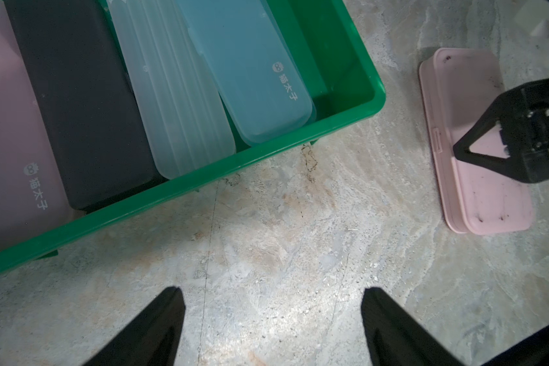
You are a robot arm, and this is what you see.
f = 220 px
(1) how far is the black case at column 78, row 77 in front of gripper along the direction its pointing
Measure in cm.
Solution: 14.6 centimeters.
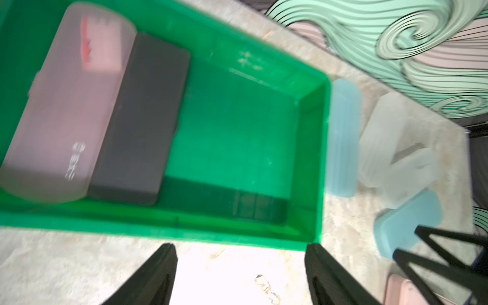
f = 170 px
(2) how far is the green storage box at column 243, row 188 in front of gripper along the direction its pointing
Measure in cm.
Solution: 14.5 centimeters.
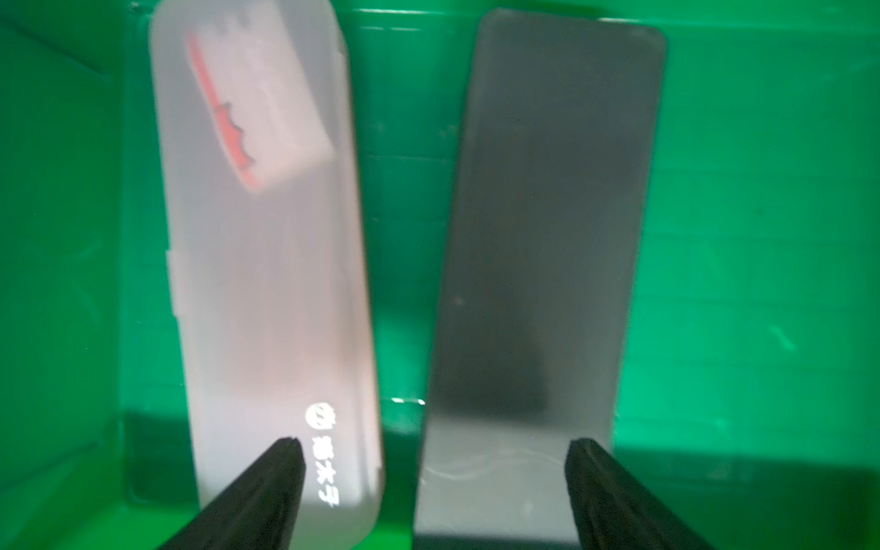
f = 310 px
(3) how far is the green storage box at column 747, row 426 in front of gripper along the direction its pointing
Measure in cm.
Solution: 2.8 centimeters.
